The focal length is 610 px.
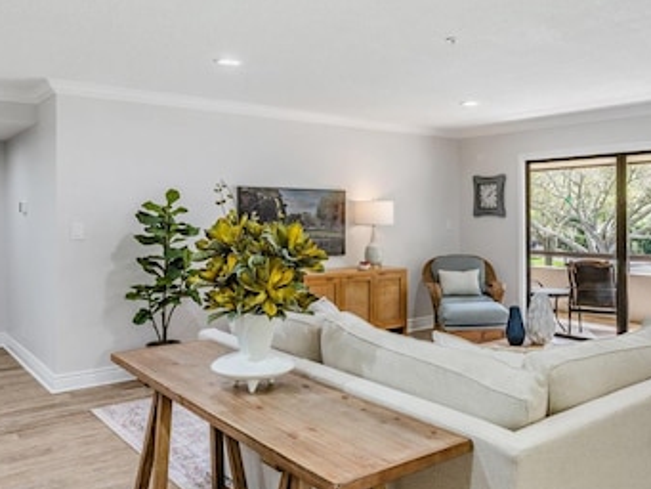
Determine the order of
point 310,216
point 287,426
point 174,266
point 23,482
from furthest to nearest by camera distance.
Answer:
point 310,216 > point 174,266 > point 23,482 > point 287,426

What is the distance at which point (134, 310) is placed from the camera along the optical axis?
16.9ft

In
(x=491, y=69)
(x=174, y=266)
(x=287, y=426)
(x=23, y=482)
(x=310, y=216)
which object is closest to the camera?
(x=287, y=426)

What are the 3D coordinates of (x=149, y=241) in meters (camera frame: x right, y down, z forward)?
(-1.25, -0.02, 4.81)

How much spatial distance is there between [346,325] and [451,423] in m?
0.76

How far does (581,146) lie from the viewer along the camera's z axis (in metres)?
5.65

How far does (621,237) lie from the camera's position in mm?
5400

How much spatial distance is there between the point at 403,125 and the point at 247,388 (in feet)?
15.8

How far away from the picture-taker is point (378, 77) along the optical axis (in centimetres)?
432

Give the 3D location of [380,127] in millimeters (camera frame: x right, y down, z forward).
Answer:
(603, -1234, 6416)

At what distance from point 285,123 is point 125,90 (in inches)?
56.0

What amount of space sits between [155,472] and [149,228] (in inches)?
106

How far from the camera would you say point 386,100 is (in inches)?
202

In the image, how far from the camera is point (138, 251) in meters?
5.14

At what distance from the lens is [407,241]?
22.0 feet

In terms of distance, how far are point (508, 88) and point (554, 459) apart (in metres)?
3.58

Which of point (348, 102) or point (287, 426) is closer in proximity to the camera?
point (287, 426)

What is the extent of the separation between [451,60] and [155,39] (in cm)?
172

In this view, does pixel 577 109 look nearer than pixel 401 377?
No

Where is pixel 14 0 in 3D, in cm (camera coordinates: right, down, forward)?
(-139, -112, 308)

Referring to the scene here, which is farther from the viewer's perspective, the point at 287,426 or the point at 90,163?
the point at 90,163

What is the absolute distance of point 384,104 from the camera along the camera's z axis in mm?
5306

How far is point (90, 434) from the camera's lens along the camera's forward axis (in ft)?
12.8
